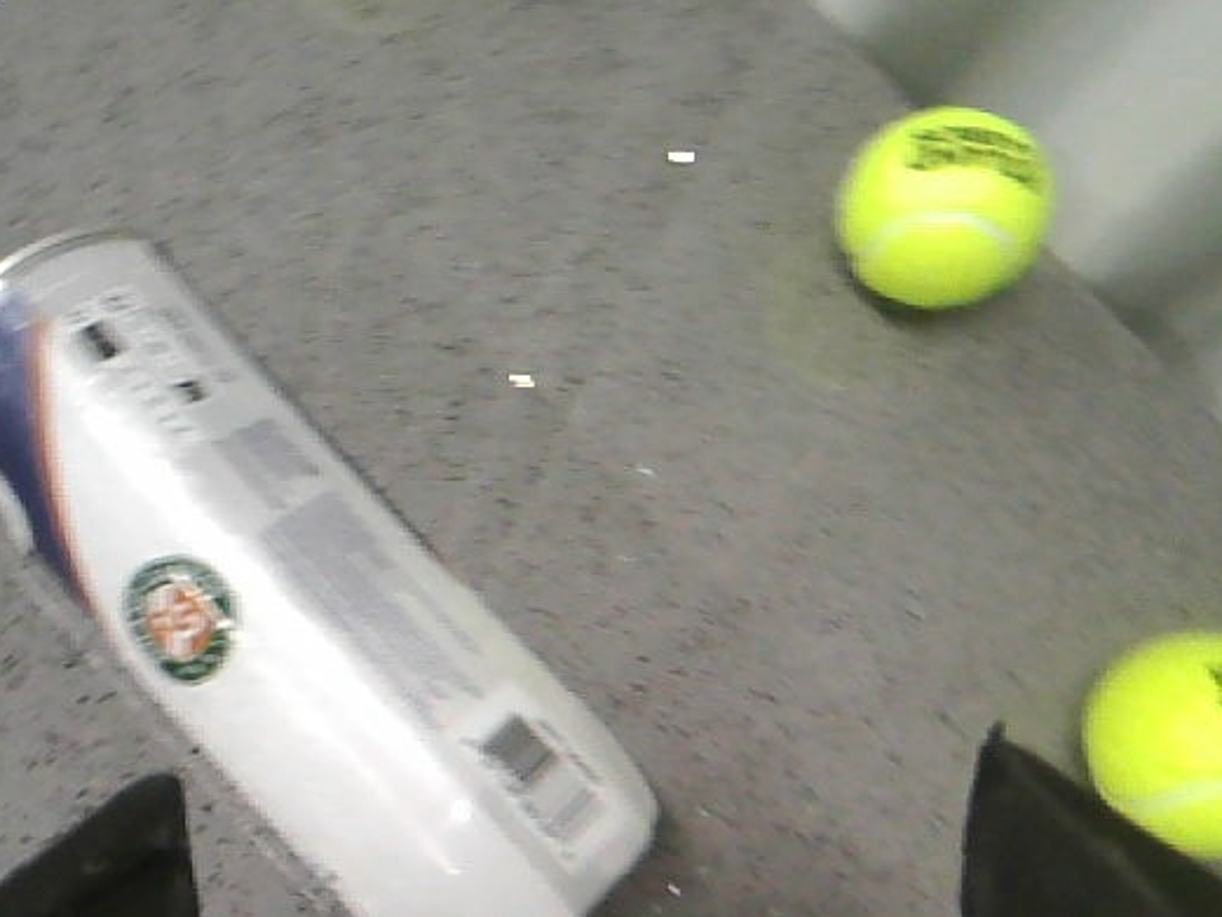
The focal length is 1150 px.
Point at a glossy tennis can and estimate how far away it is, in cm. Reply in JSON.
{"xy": [392, 730], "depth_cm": 25.6}
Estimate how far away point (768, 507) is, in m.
0.39
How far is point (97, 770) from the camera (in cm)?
30.9
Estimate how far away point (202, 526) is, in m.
0.26
